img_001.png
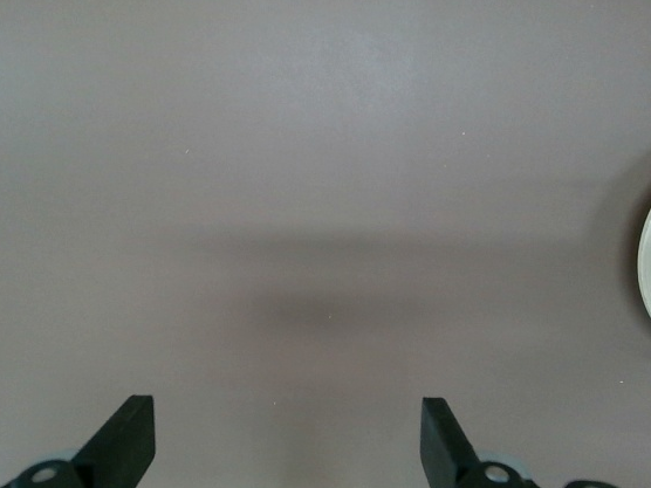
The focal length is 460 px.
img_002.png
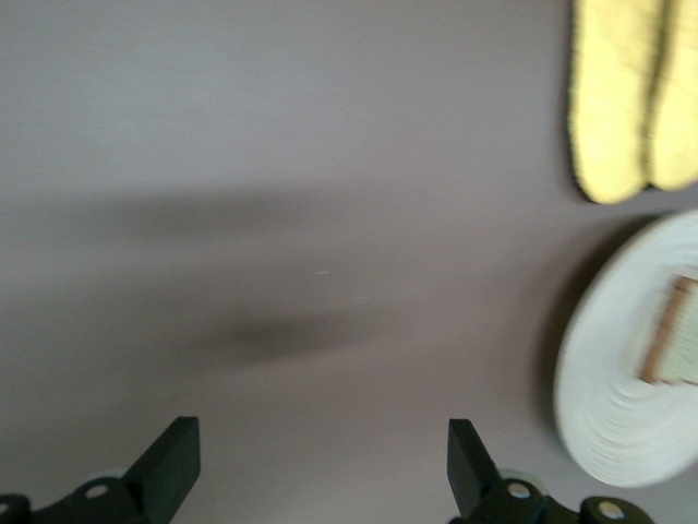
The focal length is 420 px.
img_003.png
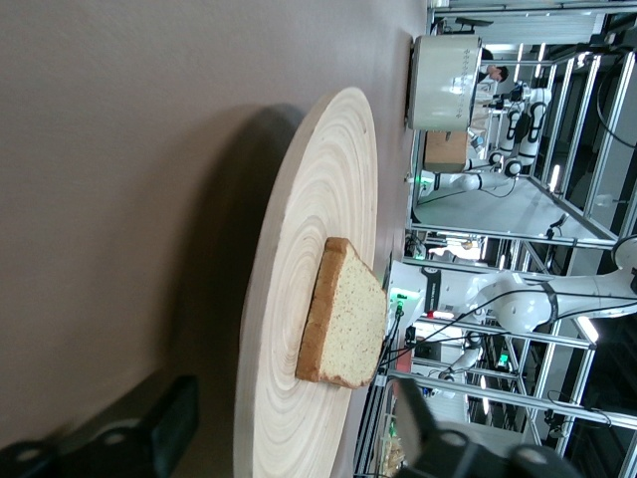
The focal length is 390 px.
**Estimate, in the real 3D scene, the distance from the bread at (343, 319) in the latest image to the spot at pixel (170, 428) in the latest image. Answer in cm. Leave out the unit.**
20.5

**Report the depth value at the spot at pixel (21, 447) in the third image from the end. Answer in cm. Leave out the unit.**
67.3

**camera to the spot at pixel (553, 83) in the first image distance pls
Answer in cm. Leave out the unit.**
51.8

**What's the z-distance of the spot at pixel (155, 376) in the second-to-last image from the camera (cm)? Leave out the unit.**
30.0

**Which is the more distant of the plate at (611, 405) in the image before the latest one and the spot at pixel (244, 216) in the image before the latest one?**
plate at (611, 405) in the image before the latest one

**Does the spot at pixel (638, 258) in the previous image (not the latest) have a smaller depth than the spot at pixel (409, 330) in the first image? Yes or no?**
Yes.

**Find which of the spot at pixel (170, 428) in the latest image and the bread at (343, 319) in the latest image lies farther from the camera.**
bread at (343, 319) in the latest image

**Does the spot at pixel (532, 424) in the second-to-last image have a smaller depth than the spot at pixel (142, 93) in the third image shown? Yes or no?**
No.

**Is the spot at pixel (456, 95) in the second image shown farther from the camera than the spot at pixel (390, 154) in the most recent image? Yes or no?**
No.

